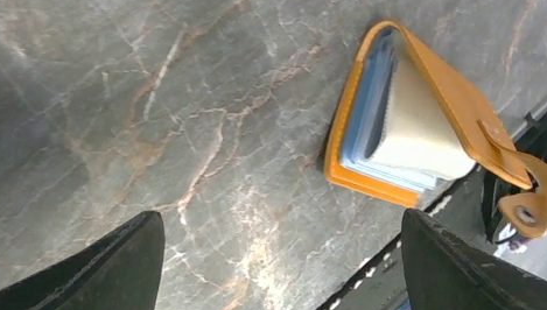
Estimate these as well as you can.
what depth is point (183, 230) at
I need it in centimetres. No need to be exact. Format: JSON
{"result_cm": 19}
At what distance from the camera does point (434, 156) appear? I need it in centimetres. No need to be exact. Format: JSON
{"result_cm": 23}
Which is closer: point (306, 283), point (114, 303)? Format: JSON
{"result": "point (114, 303)"}
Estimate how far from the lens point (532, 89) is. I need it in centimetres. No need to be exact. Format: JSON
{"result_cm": 41}
